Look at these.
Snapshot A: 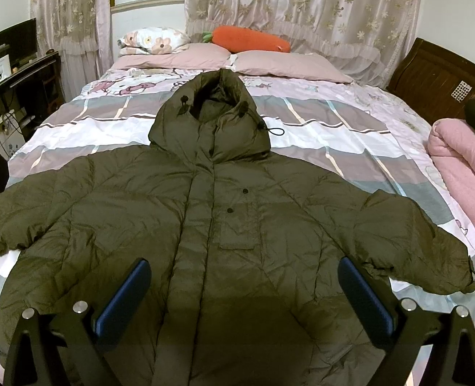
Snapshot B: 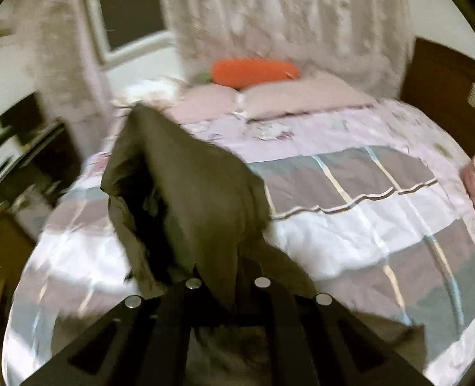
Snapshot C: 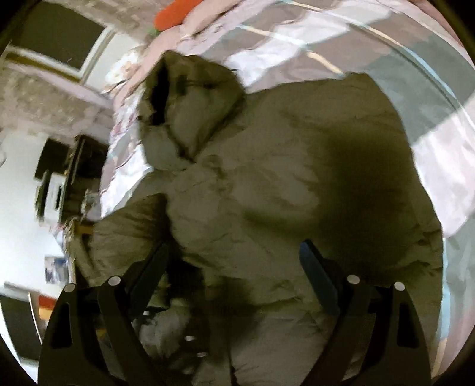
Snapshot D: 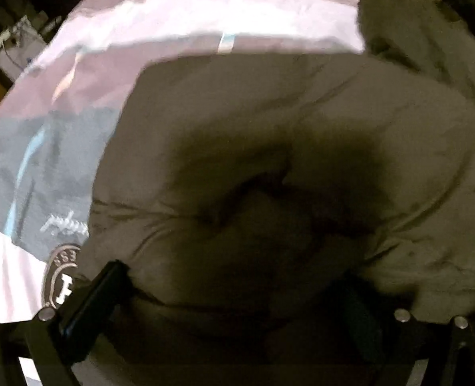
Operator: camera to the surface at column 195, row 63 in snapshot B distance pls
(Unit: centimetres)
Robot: 101.0 cm, roughly.
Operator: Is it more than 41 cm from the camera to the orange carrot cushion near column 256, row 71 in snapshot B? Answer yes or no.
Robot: Yes.
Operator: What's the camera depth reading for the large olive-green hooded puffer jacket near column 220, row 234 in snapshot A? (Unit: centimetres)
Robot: Close to 34.4 cm.
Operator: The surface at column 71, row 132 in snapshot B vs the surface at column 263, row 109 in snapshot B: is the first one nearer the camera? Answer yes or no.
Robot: No.
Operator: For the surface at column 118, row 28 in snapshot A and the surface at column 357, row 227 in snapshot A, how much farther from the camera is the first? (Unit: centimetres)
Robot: The surface at column 118, row 28 in snapshot A is farther by 81.4 cm.
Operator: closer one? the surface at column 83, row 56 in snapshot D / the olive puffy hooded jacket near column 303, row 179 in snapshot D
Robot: Looks like the olive puffy hooded jacket near column 303, row 179 in snapshot D.
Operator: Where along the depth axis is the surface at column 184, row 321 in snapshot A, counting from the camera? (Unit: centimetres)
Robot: About 22.7 cm from the camera.
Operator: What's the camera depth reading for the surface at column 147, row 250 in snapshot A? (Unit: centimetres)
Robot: Somewhere near 30.5 cm.
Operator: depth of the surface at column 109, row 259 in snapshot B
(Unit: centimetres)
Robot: Somewhere near 38.5 cm.
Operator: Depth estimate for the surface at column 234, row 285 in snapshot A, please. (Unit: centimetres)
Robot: The depth is 27.8 cm.
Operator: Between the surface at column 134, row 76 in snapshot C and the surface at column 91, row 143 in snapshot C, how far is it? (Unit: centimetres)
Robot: It's about 111.1 cm.
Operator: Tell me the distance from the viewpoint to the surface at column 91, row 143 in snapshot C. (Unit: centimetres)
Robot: 146.3 cm.
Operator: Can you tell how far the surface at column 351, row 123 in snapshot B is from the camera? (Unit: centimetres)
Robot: Close to 70.9 cm.
